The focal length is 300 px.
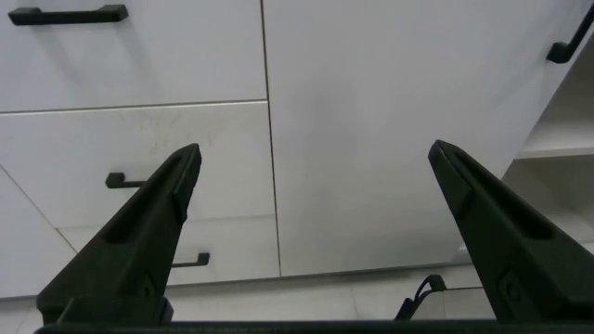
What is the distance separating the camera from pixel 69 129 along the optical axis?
384mm

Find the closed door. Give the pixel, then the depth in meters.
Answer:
[390,139], 0.438 meters

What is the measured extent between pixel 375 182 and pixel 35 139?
0.479 meters

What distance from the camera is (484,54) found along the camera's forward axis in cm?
36.5

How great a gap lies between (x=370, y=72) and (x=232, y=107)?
17.4 cm

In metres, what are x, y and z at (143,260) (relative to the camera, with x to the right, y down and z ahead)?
(-0.039, 0.023, 0.077)

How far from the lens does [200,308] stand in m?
0.701

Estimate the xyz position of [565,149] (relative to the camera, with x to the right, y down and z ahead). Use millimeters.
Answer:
(455, -37, 511)

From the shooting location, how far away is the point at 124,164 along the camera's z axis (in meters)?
0.425

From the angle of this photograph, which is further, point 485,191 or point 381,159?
point 381,159

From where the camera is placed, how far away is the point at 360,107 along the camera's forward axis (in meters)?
0.396

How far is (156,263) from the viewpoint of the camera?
8.5 centimetres

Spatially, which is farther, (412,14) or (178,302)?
(178,302)

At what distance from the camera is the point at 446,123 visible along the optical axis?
0.429m

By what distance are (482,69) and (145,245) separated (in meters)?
0.430

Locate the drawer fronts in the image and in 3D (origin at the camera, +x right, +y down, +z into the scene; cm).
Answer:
(139, 56), at (-17.2, -12.7, 33.1)

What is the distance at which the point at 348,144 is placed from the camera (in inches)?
17.14

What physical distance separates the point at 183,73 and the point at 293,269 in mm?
448

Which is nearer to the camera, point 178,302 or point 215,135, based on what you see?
point 215,135
